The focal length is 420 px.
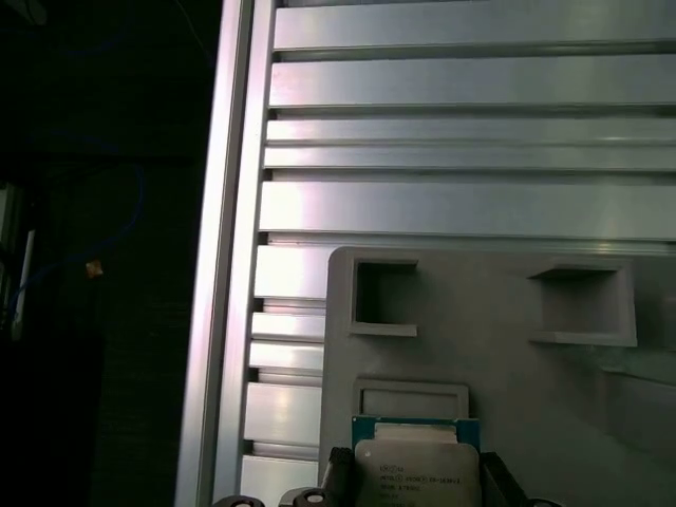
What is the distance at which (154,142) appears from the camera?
1.31 m

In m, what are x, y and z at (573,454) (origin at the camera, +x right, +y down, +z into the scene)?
(0.126, 0.104, 0.221)

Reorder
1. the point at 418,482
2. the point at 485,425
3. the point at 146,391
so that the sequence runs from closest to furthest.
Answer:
the point at 418,482 → the point at 485,425 → the point at 146,391

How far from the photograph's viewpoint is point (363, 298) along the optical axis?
23.2 centimetres

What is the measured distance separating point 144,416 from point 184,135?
33.55 inches

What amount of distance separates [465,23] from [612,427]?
245 millimetres

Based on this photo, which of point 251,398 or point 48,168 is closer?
point 251,398

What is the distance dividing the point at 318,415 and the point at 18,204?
1430mm

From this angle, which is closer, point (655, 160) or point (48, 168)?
point (655, 160)

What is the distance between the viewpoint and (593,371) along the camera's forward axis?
0.737 ft

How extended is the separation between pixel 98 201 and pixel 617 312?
1409 mm

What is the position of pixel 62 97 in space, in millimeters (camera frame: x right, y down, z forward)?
(-898, -529, 1350)

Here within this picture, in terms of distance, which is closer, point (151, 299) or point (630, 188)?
point (630, 188)

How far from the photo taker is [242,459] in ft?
0.76

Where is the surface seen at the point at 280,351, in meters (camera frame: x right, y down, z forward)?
(-0.032, 0.052, 0.237)

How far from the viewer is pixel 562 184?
239 mm

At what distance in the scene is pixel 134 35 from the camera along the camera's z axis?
53.69 inches

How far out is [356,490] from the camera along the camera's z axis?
5.61 inches

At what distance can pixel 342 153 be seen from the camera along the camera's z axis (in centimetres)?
24.9

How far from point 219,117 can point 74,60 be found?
1473 millimetres

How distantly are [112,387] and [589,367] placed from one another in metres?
1.31

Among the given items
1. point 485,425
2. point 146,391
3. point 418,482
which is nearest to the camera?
point 418,482

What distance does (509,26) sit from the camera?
24.9 centimetres
